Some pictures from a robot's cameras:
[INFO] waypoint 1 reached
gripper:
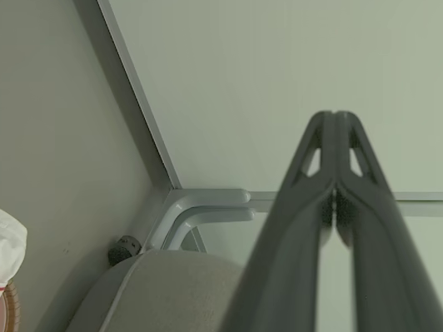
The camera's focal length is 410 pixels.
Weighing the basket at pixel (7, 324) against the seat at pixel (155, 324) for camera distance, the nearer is the basket.
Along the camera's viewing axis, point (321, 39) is 0.680m out.
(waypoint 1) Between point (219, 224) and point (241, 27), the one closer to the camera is point (241, 27).
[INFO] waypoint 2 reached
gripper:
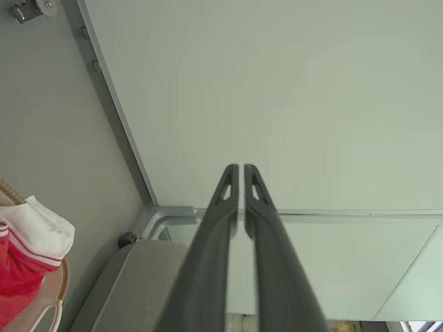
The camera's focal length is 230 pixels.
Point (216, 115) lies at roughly 0.719m from the camera.
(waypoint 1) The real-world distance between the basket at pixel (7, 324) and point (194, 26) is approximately 0.511m.
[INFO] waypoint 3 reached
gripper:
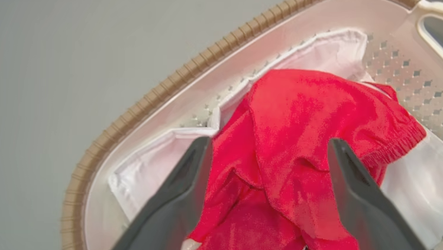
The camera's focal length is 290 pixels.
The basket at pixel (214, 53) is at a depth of 0.229m.
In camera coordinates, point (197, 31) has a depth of 0.405m.
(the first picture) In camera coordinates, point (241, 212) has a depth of 0.987m.
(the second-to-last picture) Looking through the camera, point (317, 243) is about 0.931m away.
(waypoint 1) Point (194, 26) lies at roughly 0.736m from the camera.
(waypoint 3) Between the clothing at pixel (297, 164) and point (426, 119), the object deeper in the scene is point (426, 119).
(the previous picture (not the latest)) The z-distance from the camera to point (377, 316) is 1.170m.
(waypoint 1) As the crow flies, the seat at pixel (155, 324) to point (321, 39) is 0.553m.
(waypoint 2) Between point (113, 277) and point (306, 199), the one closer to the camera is point (113, 277).
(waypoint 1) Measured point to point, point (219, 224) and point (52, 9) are 0.581m apart.
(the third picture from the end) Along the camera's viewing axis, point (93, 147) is 0.878m out.
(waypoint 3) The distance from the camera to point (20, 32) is 0.429m.
